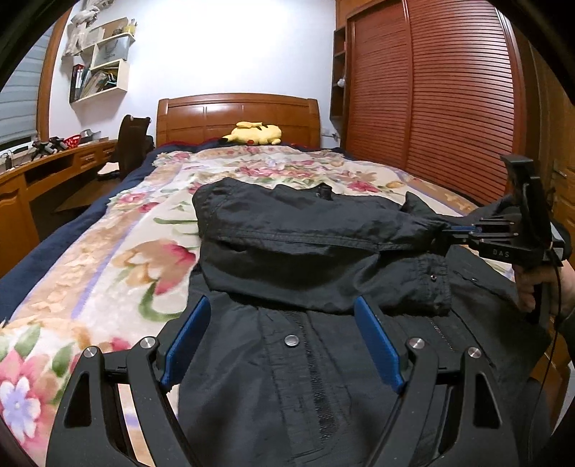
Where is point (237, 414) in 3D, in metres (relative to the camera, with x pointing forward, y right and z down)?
(0.112, -0.030, 0.110)

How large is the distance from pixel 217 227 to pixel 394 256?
184 mm

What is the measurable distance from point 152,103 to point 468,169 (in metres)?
2.10

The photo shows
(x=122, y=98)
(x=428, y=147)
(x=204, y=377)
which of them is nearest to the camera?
(x=204, y=377)

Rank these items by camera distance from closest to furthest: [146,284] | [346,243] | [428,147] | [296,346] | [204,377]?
[204,377]
[296,346]
[346,243]
[146,284]
[428,147]

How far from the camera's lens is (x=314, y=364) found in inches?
6.12

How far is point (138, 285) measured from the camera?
0.24 metres

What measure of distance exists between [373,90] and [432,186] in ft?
2.99

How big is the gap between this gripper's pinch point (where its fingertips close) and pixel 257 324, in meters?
0.08

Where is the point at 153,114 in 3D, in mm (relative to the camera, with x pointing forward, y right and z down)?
(1347, -1035, -1023)

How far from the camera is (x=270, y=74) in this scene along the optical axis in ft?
4.92

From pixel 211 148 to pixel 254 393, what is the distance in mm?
1441

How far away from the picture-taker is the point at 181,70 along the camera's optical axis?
4.098ft

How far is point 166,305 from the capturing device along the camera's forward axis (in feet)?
0.72

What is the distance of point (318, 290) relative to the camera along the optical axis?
8.41 inches

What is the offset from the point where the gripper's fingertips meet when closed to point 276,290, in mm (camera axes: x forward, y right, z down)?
(87, -7, 10)

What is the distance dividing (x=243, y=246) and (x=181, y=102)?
1.74 meters

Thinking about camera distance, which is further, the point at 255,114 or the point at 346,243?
the point at 255,114

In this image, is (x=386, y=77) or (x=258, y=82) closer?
(x=386, y=77)

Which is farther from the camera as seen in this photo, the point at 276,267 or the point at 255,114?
the point at 255,114

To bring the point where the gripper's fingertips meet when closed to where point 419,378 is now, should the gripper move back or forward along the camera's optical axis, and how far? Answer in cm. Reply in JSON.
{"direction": "back", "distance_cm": 7.9}

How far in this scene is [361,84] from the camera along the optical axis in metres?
1.26

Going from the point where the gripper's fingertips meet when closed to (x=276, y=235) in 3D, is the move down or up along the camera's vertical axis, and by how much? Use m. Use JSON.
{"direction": "up", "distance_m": 0.042}

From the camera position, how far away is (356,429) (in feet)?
0.33

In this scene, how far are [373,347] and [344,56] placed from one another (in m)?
2.21

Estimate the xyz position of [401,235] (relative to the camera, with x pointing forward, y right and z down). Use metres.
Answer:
(0.201, 0.116, -0.008)

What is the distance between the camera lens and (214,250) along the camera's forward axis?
0.23m
